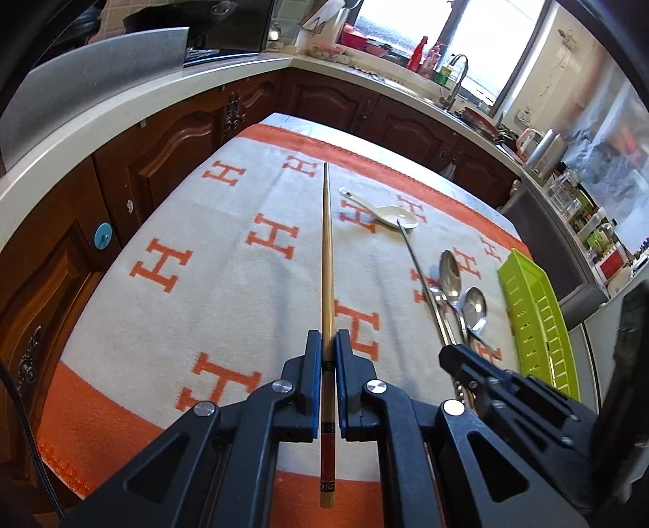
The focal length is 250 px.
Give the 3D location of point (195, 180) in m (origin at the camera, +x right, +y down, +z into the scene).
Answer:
(-0.152, -0.113, 0.254)

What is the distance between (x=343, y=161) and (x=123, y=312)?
37.1 centimetres

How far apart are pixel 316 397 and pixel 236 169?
0.29 metres

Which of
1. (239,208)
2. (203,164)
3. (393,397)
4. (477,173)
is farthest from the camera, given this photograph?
(477,173)

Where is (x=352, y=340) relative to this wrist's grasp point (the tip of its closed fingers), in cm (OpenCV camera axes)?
(2.4, 1.8, 6.6)

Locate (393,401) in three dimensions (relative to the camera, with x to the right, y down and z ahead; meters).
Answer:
(0.023, 0.041, 0.073)

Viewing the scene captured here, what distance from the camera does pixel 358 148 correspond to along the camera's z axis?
1.460 feet

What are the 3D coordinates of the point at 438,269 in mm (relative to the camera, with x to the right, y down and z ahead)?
(131, -6, 261)

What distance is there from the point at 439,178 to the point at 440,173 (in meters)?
0.54

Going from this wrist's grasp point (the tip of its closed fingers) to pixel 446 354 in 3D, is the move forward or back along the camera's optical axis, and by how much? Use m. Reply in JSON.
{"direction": "forward", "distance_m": 0.027}

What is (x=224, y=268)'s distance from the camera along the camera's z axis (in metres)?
0.20

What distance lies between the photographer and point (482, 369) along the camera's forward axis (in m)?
0.13

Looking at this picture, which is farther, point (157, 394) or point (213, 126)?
point (213, 126)

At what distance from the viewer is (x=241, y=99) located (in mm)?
504

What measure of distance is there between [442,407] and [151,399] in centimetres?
16.8

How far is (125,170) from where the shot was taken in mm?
245

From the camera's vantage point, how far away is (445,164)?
0.90 m

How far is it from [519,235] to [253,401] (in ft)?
3.73

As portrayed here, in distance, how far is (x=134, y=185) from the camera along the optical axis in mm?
280

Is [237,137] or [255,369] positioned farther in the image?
[237,137]

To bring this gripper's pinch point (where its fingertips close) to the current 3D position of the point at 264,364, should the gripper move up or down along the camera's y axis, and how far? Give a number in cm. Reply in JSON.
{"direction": "down", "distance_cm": 2.8}

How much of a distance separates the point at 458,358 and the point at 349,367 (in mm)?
101

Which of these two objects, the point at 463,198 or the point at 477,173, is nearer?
the point at 463,198

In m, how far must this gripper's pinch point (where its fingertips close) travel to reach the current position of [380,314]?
0.10

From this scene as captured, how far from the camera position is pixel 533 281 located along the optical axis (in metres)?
0.34

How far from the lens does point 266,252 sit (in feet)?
0.73

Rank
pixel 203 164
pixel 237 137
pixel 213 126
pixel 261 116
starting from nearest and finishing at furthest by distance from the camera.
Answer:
pixel 203 164 → pixel 237 137 → pixel 213 126 → pixel 261 116
